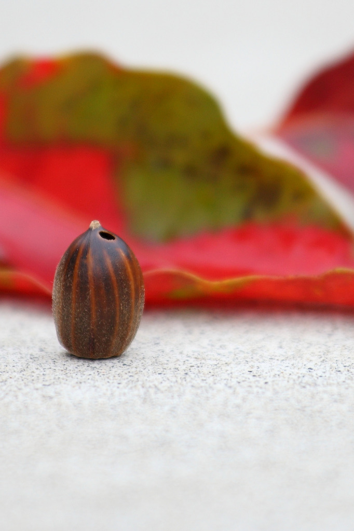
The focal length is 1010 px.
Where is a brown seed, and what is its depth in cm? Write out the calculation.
Position in the image: (97, 295)
Endpoints: (94, 358), (98, 222)
Apparent span = sqrt((98 - 94)^2 + (358 - 222)^2) = 136 px
Actual span: about 1.8 cm
Distance = focal length * actual span / apparent span = 1010 * 1.8 / 136 = 13.4 cm
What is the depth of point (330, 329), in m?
0.152
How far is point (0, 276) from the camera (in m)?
0.161
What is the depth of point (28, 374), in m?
0.131
